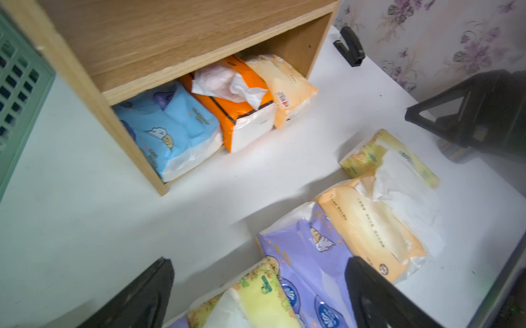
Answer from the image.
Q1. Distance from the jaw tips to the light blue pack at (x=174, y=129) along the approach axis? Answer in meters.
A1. about 0.170 meters

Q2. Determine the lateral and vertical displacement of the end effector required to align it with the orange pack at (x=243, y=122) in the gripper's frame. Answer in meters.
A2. 0.021 meters to the left, 0.021 meters up

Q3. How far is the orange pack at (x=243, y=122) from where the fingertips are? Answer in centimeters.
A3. about 18.2 centimeters

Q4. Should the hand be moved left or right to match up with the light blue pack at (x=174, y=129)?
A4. left

